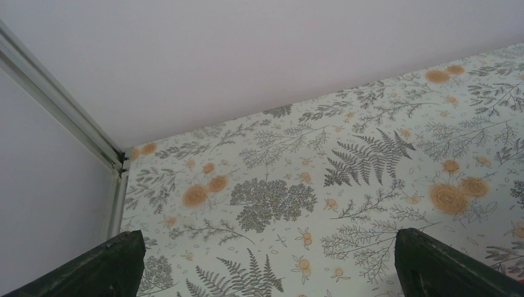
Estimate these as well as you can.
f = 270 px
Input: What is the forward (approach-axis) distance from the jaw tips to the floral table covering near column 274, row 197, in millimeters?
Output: 262
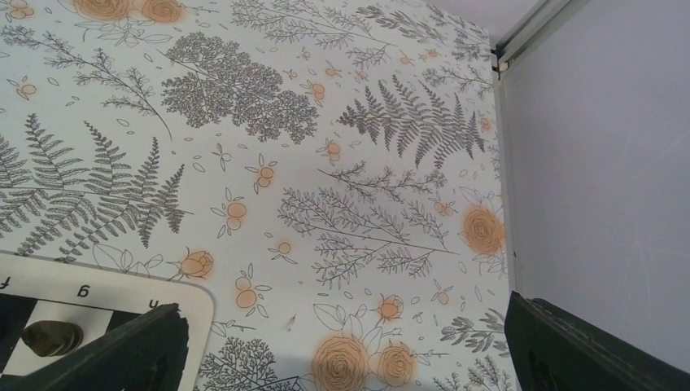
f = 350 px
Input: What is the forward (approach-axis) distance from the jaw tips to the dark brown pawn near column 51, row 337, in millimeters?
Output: 43
